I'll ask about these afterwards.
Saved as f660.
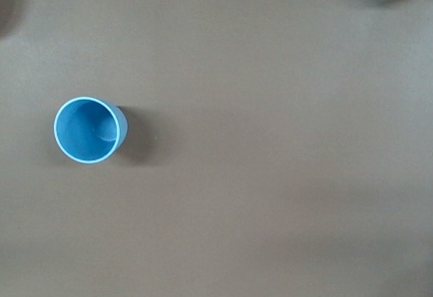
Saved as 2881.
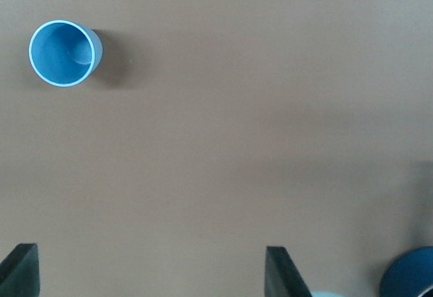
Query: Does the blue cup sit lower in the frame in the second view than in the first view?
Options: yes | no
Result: no
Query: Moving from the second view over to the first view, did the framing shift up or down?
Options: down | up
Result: up
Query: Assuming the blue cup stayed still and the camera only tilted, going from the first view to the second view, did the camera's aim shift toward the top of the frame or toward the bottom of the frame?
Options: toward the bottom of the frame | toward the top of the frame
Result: toward the bottom of the frame
